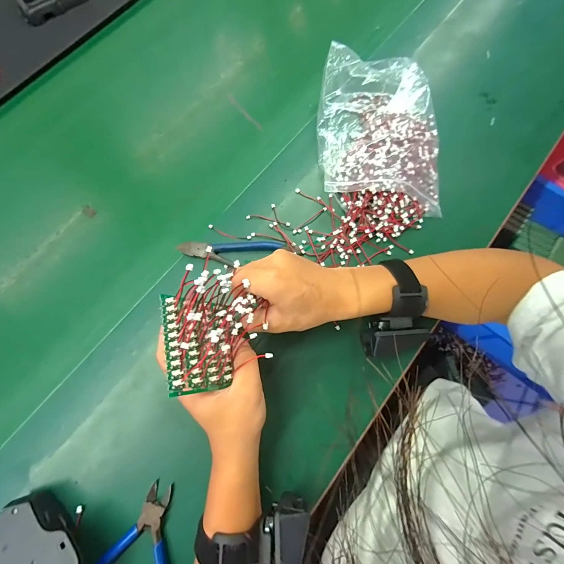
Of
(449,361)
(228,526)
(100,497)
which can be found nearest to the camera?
(228,526)

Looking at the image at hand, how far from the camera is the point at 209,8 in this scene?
2.948ft

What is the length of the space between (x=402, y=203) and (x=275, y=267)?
0.710 feet

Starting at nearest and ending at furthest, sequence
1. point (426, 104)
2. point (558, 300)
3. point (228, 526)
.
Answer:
point (228, 526) → point (558, 300) → point (426, 104)

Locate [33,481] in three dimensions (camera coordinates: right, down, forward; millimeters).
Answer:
(-261, 209, 302)

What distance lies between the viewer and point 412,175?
367 millimetres

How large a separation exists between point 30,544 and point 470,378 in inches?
34.54

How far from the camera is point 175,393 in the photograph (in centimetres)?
21.7

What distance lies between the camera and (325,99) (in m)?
0.39

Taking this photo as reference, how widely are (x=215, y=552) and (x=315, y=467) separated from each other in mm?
124

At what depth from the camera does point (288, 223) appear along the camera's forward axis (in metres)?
0.38

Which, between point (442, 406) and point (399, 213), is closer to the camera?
point (399, 213)

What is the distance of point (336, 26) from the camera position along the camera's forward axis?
1082 mm

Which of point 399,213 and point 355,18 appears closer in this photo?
point 399,213

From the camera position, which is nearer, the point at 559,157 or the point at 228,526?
the point at 228,526

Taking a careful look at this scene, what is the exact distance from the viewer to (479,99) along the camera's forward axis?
0.44m

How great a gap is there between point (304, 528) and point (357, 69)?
21.71 inches

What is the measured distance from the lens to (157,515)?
28.7cm

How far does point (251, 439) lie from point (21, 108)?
61.1 centimetres

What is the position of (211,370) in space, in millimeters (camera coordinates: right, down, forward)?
(-61, 77, 251)

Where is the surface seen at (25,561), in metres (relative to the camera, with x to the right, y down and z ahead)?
(-0.223, 0.243, 0.250)

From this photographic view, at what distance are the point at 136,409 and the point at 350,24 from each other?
136.7 cm

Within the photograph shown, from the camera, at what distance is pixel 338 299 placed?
10.75 inches
